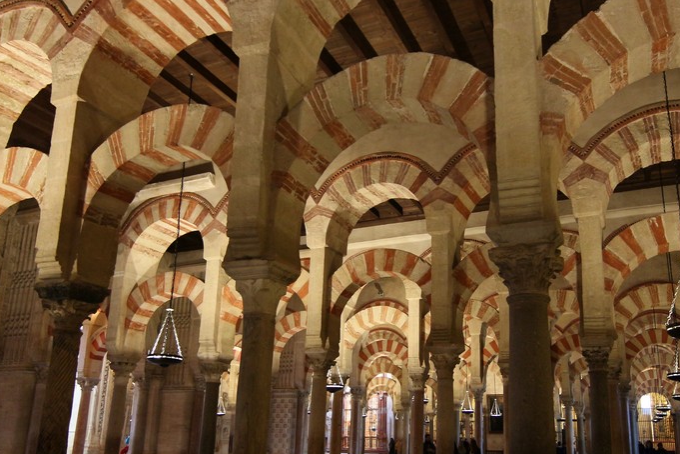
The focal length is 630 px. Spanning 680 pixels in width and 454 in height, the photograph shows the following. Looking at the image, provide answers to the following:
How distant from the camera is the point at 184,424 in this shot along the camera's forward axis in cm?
1333

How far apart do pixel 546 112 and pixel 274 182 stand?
1849 millimetres

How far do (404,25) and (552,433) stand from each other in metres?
4.48

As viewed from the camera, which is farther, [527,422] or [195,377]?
[195,377]

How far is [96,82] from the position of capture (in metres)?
5.22

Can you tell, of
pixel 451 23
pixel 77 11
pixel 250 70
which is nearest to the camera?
pixel 250 70

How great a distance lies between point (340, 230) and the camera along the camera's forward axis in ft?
25.6

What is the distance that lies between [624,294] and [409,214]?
15.5ft

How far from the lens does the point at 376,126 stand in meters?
5.40

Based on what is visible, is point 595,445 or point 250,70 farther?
point 595,445

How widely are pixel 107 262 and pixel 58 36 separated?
1.83 metres

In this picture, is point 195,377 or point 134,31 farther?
point 195,377

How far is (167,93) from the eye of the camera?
797 cm

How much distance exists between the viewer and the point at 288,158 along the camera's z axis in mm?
4372

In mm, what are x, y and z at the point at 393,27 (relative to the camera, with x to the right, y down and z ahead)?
(531, -1889, 6241)

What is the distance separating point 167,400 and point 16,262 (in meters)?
4.71

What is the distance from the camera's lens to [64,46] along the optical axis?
5247mm

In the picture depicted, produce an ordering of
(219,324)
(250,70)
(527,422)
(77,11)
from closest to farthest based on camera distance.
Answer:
(527,422), (250,70), (77,11), (219,324)

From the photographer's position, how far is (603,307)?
6.83 meters

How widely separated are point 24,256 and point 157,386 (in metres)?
4.56

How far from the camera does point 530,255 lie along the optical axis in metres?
3.25

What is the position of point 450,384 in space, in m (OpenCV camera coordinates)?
(1.37, 1.95, 7.57)

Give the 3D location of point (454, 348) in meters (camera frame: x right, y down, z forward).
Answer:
(1.39, 1.47, 7.44)
